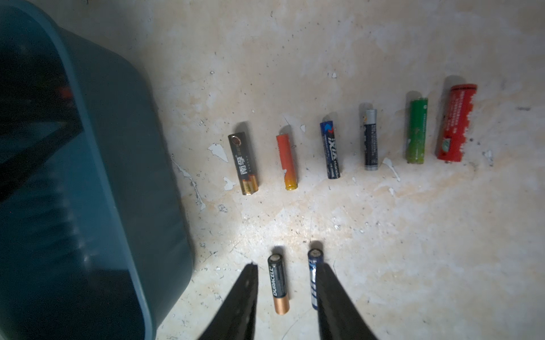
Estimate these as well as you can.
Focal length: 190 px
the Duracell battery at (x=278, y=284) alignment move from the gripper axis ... left by 0.5 centimeters; down by 7.3 centimeters
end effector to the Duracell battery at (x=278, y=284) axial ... 4.5 centimeters
